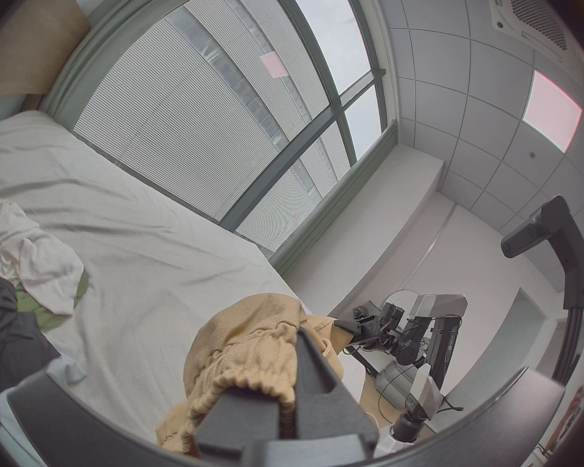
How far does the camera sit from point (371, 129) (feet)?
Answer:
6.5ft.
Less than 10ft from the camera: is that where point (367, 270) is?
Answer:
Yes.
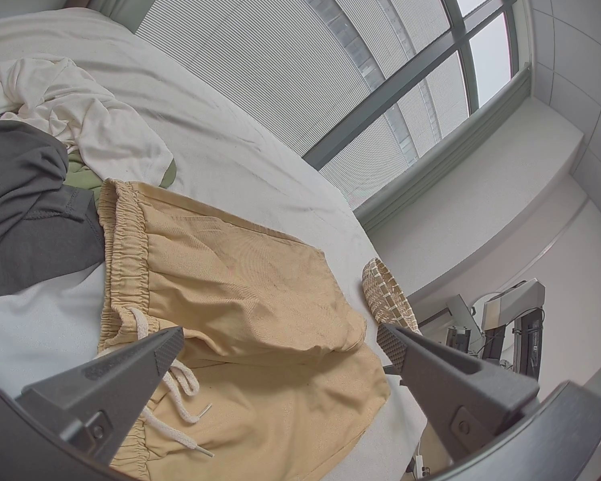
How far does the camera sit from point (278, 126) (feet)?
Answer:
4.0ft.
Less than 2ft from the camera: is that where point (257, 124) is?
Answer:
No.
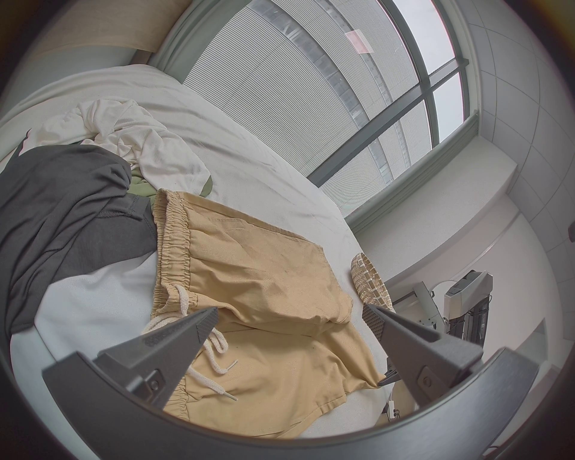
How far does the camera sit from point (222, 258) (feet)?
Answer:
0.6ft.
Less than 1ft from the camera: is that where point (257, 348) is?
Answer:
Yes.
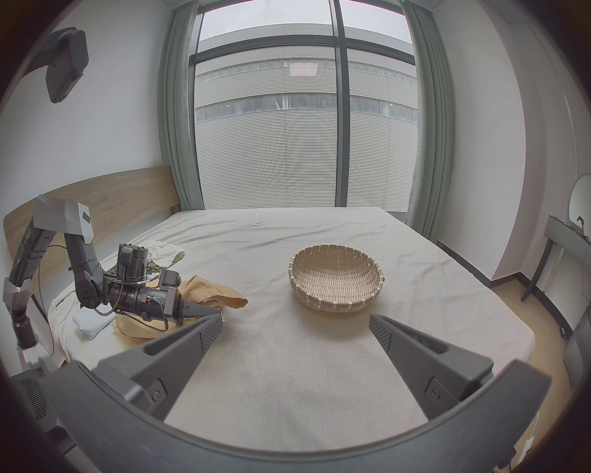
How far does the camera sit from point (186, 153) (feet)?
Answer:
3.8ft.
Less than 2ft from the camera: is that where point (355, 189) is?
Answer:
No.
